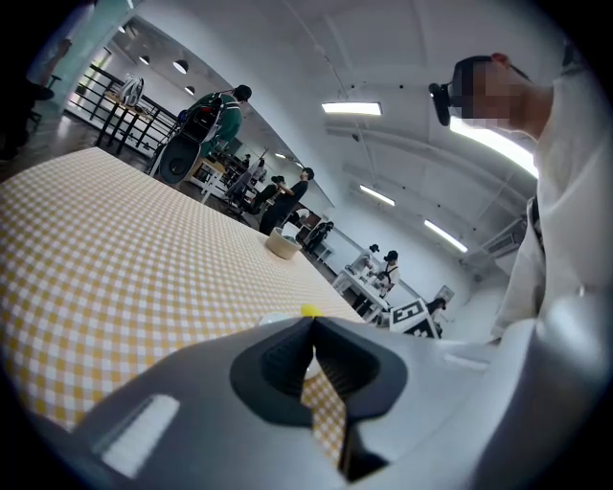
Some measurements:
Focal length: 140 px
Q: Is the gap between the camera and the point at (439, 278) smaller than 1 meter? Write 1 for yes and 0 for no.
A: 0
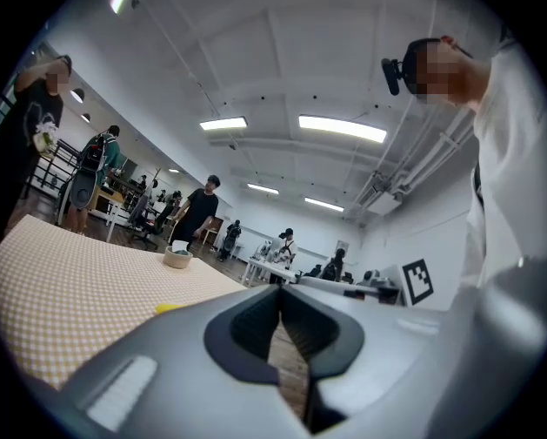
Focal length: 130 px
Q: Is the gap between the camera and the point at (348, 253) smaller than 10 meters? Write 1 for yes and 0 for no.
A: 1
